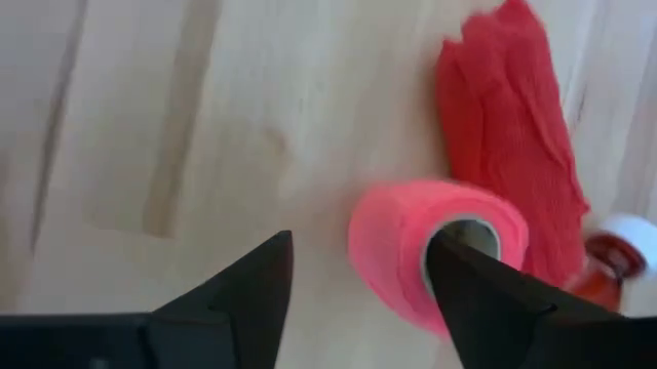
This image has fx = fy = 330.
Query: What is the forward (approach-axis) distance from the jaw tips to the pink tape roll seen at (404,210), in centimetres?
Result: 0.7 cm forward.
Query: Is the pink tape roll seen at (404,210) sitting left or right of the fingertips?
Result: Right.
